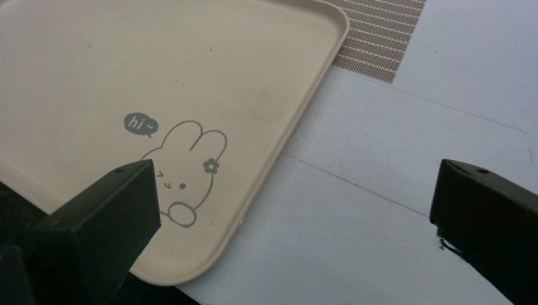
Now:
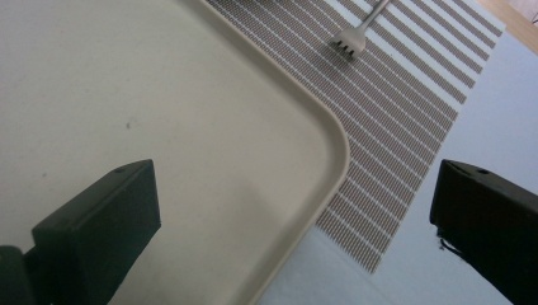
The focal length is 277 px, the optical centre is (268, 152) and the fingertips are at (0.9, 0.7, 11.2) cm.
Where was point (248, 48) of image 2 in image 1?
out of view
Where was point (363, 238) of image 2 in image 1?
[378, 66]
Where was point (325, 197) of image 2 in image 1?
[334, 51]
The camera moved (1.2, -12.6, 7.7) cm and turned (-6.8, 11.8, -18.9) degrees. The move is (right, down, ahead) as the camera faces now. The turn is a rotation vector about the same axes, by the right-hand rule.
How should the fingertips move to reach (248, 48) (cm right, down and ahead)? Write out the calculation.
Match in image 1: out of view, so can't triangulate
Depth ≈ 17.9 cm
Right of the camera = (x - centre x) * depth / focal length = (248 - 268) * 17.9 / 277 = -1.3 cm
Down from the camera = (y - centre y) * depth / focal length = (48 - 152) * 17.9 / 277 = -6.7 cm
From the fingertips = (right, down, depth) - fingertips = (-1.3, -6.7, 17.9) - (0.9, 0.7, 11.2) = (-2.2, -7.4, 6.7) cm
If I closed now, would that point be between the fingertips? no
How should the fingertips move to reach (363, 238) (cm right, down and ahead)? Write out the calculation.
Match in image 1: (378, 66)
Lens distortion: small
Corrected for the turn = (378, 66) rotated by (6.8, -11.8, 18.9) degrees = (346, 67)
Parallax in y = 67 - 238 = -171 px
Pixels from centre = 67 - 152 = -85 px
Depth = (focal length * move down - pixels from centre * move ahead) / parallax = (277 * (-12.6) - (-85) * 7.7) / (-171) = (-3490.2 - (-654.5)) / (-171) = -2835.7 / (-171) = 16.6 cm
Right of the camera = (x - centre x) * depth / focal length = (363 - 268) * 16.6 / 277 = 5.7 cm
Down from the camera = (y - centre y) * depth / focal length = (238 - 152) * 16.6 / 277 = 5.2 cm
From the fingertips = (right, down, depth) - fingertips = (5.7, 5.2, 16.6) - (0.9, 0.7, 11.2) = (4.8, 4.5, 5.4) cm
If I closed now, would that point be between the fingertips? no
